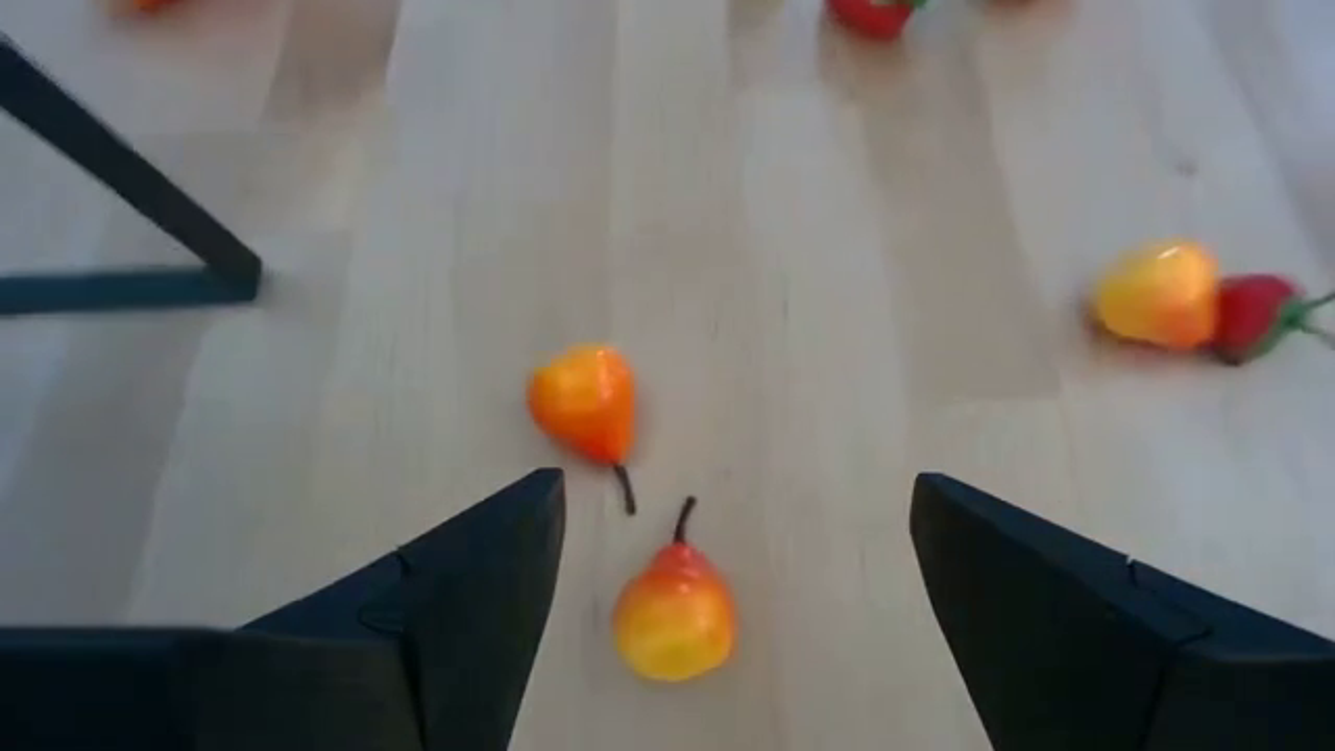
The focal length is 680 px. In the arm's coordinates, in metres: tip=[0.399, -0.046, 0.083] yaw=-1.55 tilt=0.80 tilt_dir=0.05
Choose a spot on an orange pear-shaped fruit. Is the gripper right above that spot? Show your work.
Orange pear-shaped fruit: at (674, 616)
Where the gripper would land: (722, 575)
Gap right in the picture ~ -0.012 m
Gap up in the picture ~ -0.011 m
Picture right, in the arm's axes = (cos(yaw), sin(yaw)) = (cos(-1.55), sin(-1.55)) = (0.021, -1.000)
Picture up, in the arm's axes = (-sin(yaw), cos(yaw)) = (1.000, 0.021)
Move = gap right * picture right + gap up * picture up = -0.012 * (0.021, -1.000) + (-0.011) * (1.000, 0.021) = (-0.011, 0.012) m
Target = tip + move = (0.399, -0.046) + (-0.011, 0.012) = (0.388, -0.034) m
Distance to move = sqrt((-0.011)**2 + 0.012**2) = 0.016 m
Lined up (within 0.02 m)? 0.016 < 0.02, so yes
